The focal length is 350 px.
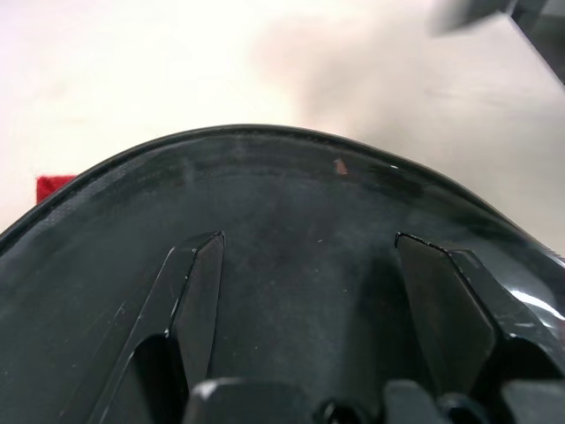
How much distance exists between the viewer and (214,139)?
0.459 feet

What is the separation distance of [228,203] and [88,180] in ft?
0.17

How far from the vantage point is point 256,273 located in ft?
0.36

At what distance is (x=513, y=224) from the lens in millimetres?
118

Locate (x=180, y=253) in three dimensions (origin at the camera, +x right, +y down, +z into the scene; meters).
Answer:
(-0.023, 0.009, 0.080)

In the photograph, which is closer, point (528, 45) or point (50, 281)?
point (50, 281)

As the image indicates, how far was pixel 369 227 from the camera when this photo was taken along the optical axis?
0.400 feet

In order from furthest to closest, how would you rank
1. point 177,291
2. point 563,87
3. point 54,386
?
point 563,87 > point 54,386 > point 177,291

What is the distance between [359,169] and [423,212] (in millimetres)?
29

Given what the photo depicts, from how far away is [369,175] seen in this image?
0.13m

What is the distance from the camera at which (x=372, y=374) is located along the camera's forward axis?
3.59 inches

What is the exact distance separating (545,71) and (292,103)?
0.603ft

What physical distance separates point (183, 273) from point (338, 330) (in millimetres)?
50

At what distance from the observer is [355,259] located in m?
0.11

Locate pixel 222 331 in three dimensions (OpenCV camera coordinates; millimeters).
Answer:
(-17, 33, 97)

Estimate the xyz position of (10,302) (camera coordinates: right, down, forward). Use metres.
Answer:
(-0.080, 0.026, 0.101)

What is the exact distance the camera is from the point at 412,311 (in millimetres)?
94

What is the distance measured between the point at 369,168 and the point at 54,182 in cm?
11.9

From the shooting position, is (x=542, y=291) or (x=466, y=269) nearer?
(x=466, y=269)

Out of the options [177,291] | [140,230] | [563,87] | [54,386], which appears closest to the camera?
[177,291]

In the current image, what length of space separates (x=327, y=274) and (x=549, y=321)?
0.06 m

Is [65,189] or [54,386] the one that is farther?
[65,189]

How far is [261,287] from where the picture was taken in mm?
105
